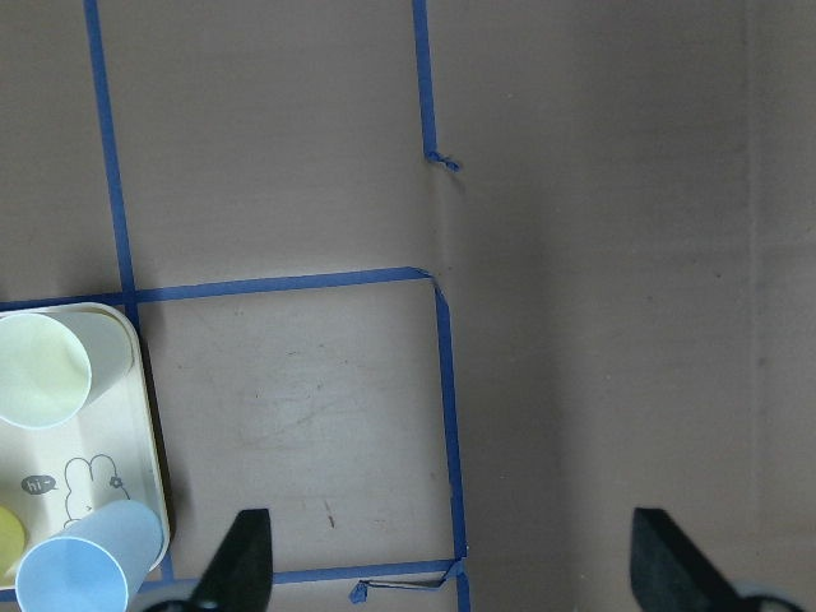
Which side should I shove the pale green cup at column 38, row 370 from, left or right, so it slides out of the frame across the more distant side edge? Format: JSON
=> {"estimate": "left"}
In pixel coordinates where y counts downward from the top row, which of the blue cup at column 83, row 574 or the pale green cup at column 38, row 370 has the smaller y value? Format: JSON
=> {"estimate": "the pale green cup"}
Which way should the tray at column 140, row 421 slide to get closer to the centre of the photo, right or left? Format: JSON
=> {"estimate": "right"}
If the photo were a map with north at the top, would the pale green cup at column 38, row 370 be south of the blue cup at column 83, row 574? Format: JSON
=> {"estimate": "no"}
